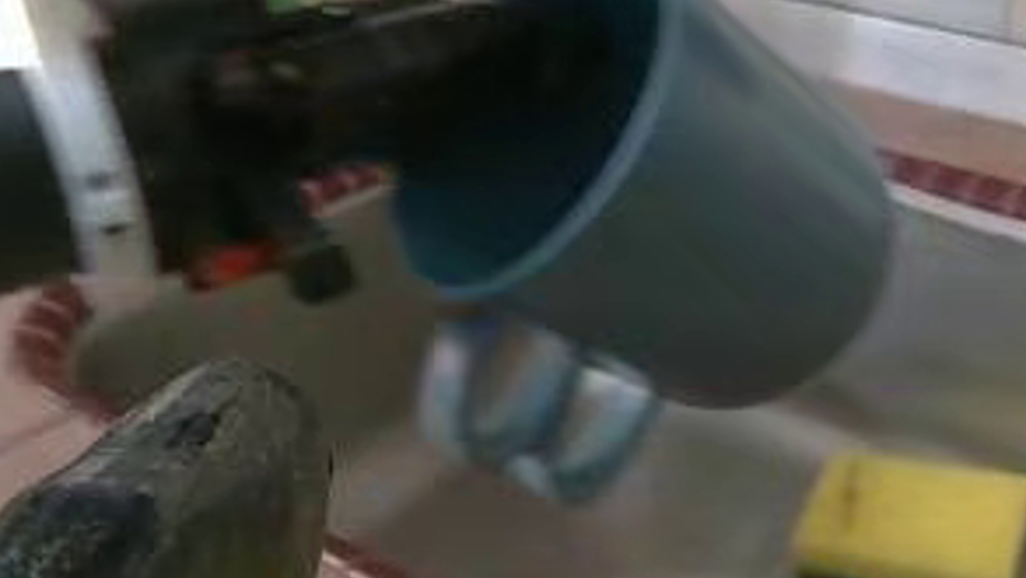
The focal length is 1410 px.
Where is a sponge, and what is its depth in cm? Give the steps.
Position in the image: (933, 534)
Endpoints: (801, 515), (1023, 547)
Apparent size = √((1023 − 801)² + (547 − 515)²) = 224 px
True size ≈ 9.6 cm
Distance from the camera = focal length × true size / apparent size = 1410 × 9.6 / 224 = 60.4 cm
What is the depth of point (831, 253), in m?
0.31
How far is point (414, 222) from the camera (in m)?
0.32
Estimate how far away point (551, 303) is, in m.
0.29
